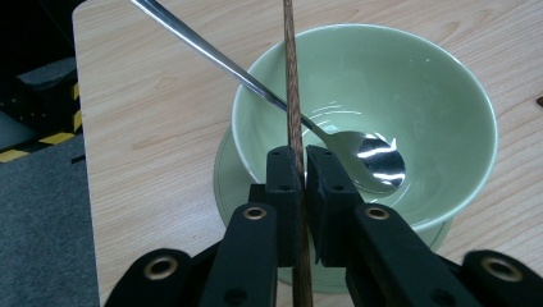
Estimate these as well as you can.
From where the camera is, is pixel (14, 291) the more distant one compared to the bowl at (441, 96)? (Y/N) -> Y
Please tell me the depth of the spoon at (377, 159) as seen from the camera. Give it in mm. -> 160 mm
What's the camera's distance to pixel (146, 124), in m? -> 0.227 m
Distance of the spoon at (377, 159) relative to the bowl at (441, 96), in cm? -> 4.7 cm
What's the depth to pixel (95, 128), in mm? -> 229 mm
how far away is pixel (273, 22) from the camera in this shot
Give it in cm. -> 27.9 cm
